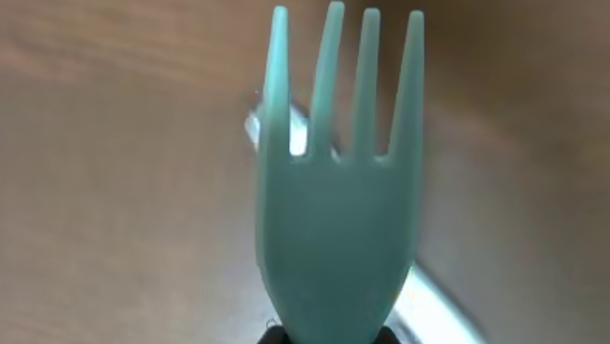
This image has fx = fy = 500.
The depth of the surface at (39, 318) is 0.283 m.
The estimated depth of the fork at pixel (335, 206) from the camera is 0.083 m.
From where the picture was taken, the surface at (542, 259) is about 0.230 m away.
